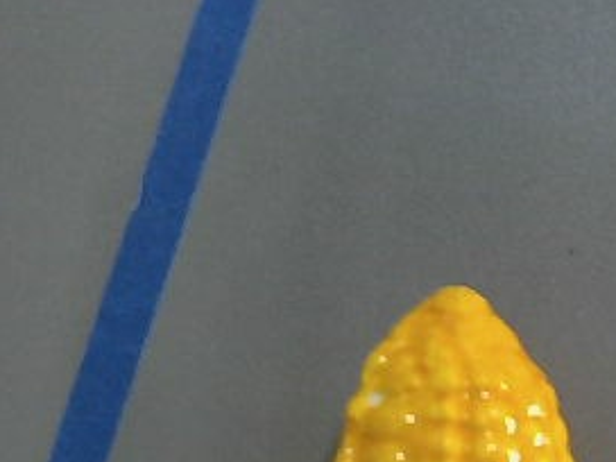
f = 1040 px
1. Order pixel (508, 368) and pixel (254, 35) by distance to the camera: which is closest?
Out of pixel (508, 368) and pixel (254, 35), closest to the camera is pixel (508, 368).
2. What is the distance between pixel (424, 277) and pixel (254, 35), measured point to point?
The segment joining pixel (424, 277) and pixel (254, 35) has a length of 5.4 cm.
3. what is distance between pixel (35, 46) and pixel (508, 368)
Going straight from pixel (35, 46) to pixel (508, 368) covers 10.6 cm.
